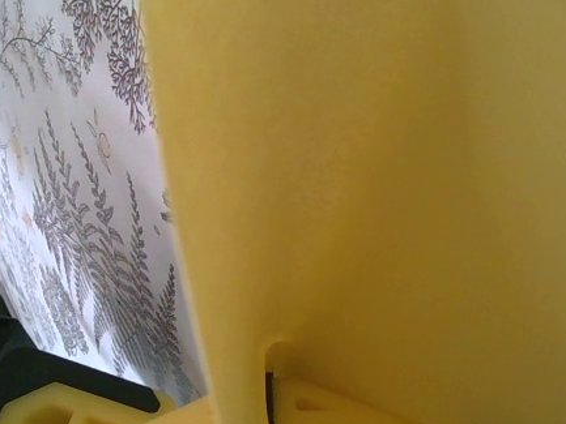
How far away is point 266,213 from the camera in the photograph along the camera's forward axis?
78 mm

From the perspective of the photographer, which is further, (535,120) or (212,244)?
(212,244)

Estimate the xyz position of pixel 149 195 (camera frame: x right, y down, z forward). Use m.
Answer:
(-0.034, -0.004, 0.127)

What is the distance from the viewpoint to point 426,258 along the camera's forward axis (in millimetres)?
65

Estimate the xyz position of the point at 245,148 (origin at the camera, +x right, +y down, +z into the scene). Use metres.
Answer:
(-0.006, -0.009, 0.075)

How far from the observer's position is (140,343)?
0.545ft

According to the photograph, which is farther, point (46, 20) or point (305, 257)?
point (46, 20)

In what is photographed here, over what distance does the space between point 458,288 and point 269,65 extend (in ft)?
0.12

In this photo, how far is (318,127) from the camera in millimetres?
71

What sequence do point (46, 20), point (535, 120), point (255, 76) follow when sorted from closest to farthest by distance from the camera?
1. point (535, 120)
2. point (255, 76)
3. point (46, 20)

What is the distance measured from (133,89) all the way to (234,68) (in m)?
0.06

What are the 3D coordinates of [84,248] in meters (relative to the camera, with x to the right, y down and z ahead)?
(-0.075, 0.014, 0.190)

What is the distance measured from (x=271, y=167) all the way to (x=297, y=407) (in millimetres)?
37

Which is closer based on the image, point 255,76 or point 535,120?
point 535,120

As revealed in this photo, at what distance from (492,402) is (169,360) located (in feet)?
0.35

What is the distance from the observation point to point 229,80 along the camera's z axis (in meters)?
0.07

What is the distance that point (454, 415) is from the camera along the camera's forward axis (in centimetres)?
6.8

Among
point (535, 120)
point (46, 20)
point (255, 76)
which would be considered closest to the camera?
point (535, 120)

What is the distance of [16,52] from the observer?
0.20 meters

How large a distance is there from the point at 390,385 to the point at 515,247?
0.03m

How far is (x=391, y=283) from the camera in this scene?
0.07m

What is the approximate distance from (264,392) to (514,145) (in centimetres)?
5.4

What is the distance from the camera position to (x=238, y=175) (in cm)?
7.7
